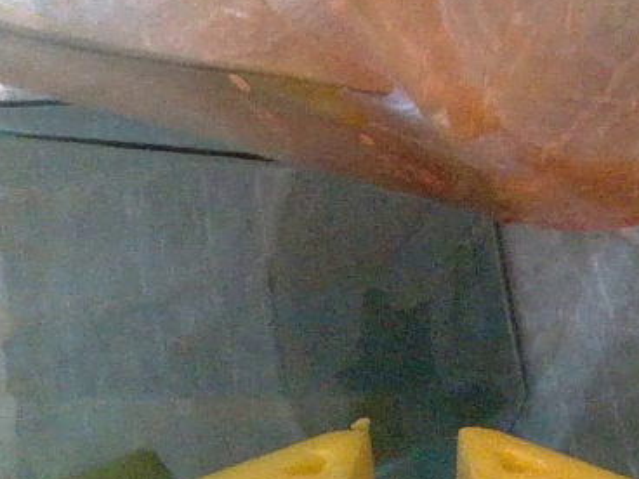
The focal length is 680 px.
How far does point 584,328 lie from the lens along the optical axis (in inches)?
4.04

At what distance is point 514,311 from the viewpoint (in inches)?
4.52

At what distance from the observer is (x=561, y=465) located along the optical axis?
0.076 metres

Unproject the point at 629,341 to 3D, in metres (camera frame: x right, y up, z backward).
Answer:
(0.046, -0.015, -0.096)

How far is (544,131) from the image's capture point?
0.350 feet

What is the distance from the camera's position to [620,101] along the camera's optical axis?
3.73 inches

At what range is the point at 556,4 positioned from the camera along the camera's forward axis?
0.339ft

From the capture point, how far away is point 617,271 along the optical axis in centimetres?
9.7

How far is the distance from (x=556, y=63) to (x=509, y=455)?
0.200 ft

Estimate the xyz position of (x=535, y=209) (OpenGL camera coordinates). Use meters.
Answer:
(0.036, 0.005, -0.109)

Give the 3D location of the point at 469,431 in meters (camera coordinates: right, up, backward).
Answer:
(0.020, -0.025, -0.087)

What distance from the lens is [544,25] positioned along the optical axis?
0.346 ft

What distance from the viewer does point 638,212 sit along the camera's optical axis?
0.093 meters
